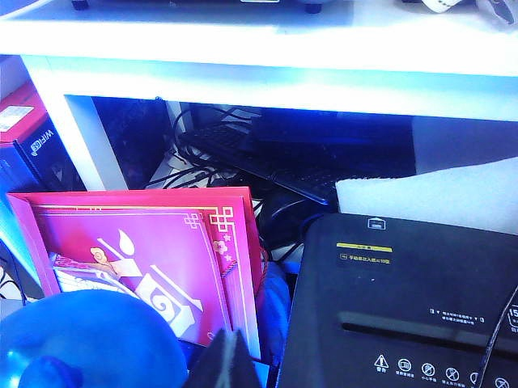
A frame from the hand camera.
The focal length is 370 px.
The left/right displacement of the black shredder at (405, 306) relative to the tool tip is 6.4 in to the right.
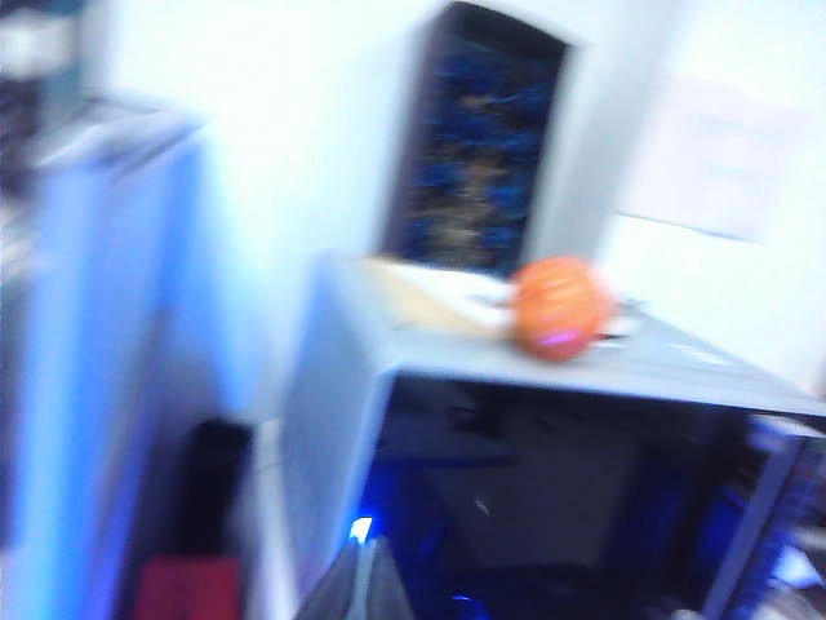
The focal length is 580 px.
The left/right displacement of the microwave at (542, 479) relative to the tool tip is 3.7 in to the right.
